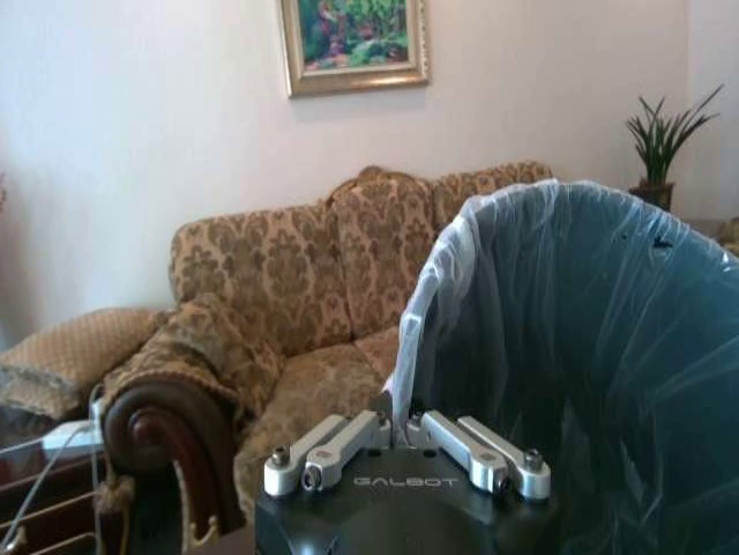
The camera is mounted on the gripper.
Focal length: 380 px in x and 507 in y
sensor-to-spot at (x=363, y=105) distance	2.05 metres
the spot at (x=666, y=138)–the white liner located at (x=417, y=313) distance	3.00 metres
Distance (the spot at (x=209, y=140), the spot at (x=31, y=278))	0.90 metres
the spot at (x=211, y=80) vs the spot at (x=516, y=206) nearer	the spot at (x=516, y=206)
